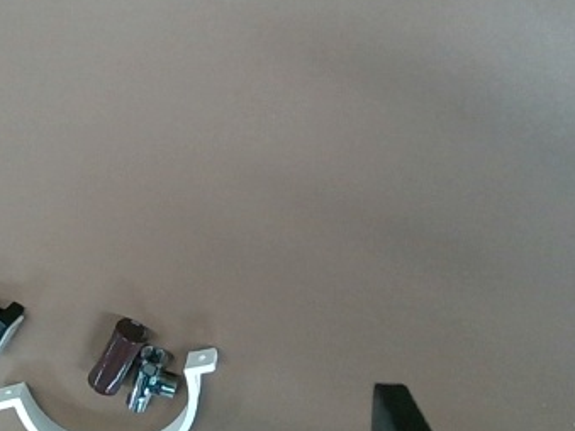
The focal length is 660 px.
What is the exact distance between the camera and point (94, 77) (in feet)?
1.543

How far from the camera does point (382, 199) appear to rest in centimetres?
52.3

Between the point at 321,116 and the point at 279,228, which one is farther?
the point at 279,228

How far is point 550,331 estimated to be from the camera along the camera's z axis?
57.9cm

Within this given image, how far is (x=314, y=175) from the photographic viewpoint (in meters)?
0.511

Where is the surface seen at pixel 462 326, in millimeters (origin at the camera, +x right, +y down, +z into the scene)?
(144, 92, 572)

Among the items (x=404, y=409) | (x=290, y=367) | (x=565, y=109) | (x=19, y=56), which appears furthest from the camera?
(x=290, y=367)

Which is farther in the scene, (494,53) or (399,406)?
(494,53)

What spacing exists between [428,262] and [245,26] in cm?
23.8

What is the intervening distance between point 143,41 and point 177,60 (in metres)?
0.028

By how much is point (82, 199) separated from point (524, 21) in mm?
355

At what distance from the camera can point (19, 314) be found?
0.534 metres

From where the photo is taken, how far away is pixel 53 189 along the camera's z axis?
502 mm

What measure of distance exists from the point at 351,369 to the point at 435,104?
0.777 ft

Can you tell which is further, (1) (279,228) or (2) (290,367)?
(2) (290,367)

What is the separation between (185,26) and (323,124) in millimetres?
125

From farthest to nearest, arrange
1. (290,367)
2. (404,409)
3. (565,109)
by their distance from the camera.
1. (290,367)
2. (565,109)
3. (404,409)

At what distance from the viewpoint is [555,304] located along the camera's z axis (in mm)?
569

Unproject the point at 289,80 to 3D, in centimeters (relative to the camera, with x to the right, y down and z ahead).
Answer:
(0.1, -9.9, 48.1)

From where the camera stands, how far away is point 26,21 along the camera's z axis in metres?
0.451

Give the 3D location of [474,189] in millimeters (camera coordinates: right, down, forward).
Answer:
(143, -21, 525)

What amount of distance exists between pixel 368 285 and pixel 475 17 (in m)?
0.223

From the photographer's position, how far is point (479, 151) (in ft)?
1.683
